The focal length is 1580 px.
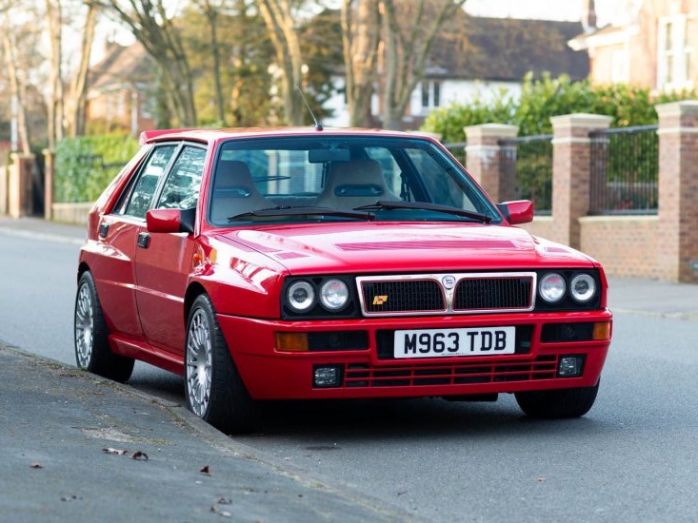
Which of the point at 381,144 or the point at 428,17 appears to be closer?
the point at 381,144

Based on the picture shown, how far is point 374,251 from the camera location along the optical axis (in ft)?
24.9

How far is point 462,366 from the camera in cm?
763

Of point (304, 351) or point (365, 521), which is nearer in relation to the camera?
point (365, 521)

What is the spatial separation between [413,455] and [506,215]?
2090 mm

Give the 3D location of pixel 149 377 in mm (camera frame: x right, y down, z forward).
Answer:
(-1370, 792, 10842)

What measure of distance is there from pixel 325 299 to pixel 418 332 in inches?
18.7

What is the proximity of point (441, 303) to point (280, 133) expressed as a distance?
6.20 ft

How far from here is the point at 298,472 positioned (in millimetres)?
6612

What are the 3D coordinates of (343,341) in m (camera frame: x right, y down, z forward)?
(-0.03, 0.38, 7.43)

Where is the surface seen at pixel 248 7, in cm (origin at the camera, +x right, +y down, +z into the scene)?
(-371, -936, 5810)

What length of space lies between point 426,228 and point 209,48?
162 ft

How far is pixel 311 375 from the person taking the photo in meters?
7.47

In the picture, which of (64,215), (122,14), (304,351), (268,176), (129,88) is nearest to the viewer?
(304,351)

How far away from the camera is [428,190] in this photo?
904 cm

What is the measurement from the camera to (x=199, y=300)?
805cm

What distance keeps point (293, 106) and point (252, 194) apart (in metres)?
25.8

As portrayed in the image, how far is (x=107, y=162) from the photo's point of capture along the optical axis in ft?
152

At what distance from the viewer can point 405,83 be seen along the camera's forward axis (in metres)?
33.3

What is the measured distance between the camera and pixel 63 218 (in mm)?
49779

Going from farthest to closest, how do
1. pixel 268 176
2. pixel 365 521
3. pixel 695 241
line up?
pixel 695 241 → pixel 268 176 → pixel 365 521

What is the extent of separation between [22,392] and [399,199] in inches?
91.0

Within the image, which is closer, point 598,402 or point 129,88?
point 598,402
